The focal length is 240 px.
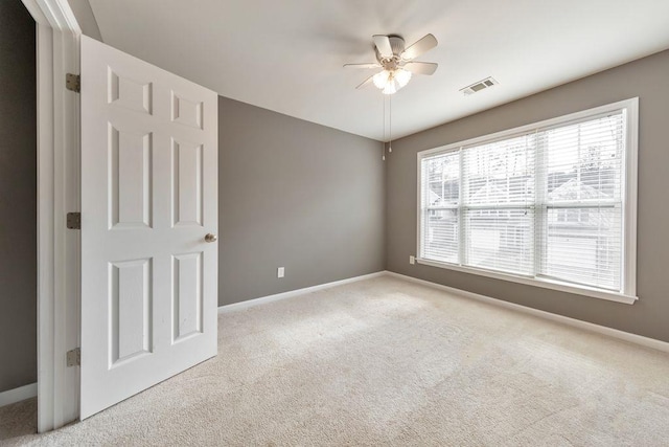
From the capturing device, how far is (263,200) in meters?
3.05

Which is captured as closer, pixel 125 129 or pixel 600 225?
pixel 125 129

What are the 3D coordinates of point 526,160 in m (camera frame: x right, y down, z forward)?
(2.24, -0.73, 2.77)

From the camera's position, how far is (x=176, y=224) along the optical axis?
64.1 inches

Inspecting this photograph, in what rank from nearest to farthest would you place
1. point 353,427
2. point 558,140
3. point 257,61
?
1. point 353,427
2. point 257,61
3. point 558,140

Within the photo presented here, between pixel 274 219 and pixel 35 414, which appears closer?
pixel 35 414

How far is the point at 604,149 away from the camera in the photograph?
88.4 inches

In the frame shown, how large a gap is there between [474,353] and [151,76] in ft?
10.1

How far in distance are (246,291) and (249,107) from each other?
225cm

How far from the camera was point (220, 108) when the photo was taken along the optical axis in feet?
8.83

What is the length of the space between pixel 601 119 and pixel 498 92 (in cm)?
95

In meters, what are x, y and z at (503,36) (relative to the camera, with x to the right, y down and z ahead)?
(1.29, -1.43, 1.82)

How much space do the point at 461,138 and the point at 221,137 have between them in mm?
3166

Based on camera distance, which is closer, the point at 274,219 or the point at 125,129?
the point at 125,129

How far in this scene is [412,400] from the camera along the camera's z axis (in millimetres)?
1446

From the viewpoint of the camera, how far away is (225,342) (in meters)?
2.07

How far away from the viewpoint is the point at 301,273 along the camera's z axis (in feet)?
11.1

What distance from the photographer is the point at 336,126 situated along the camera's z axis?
3646 millimetres

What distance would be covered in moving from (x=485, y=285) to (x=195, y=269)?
334 cm

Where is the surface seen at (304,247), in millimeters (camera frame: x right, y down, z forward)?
(-431, 348, 3436)

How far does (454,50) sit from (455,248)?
2.48 metres

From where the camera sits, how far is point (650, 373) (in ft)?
5.56

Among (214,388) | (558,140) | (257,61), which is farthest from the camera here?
(558,140)
